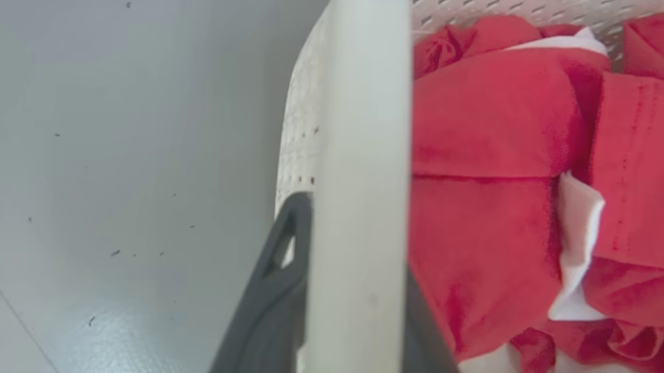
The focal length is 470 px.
I need to know: is the surface at column 537, row 21 over 10 centimetres from the camera? -> yep
Which is farther from the spot the photo was taken from, the surface at column 488, row 177 or the surface at column 75, row 118? -> the surface at column 75, row 118
The surface at column 145, row 327: less than 9 centimetres from camera? -> nope
Estimate the distance between the camera and the surface at column 29, row 172. In cm, please. Round it. Write numbers in words. -> twenty-two centimetres
